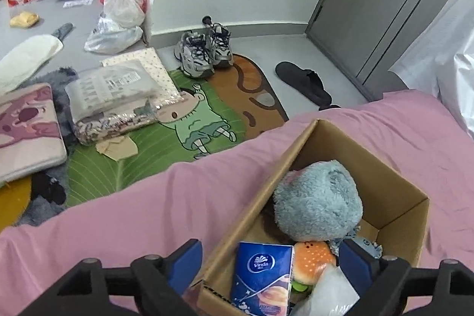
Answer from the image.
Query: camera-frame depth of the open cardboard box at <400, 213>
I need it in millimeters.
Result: 302 millimeters.
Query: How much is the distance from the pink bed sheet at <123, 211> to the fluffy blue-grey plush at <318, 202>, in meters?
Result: 0.195 meters.
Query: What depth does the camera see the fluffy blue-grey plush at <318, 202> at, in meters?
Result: 0.247 meters.
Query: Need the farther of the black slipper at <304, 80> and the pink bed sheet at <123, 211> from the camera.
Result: The black slipper.
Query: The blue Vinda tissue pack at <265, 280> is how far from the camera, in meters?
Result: 0.238 meters.
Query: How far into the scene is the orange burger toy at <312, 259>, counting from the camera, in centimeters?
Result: 26.6 centimeters.
